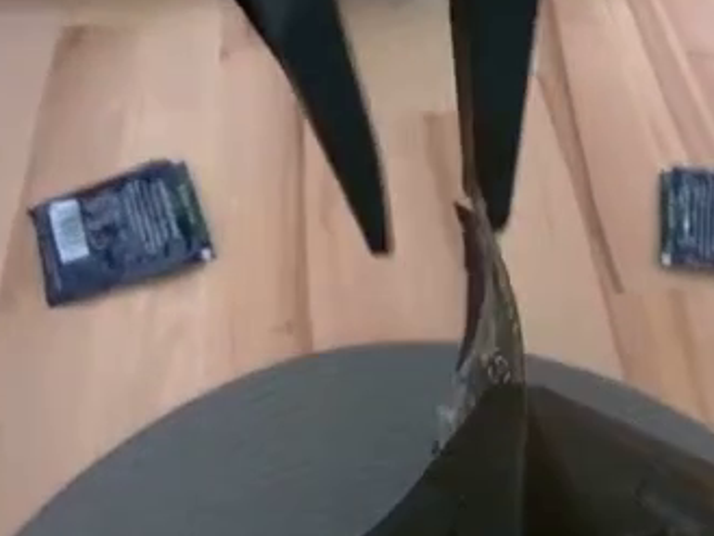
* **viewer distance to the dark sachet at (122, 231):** 32.4 centimetres
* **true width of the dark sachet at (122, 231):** 7.2 centimetres
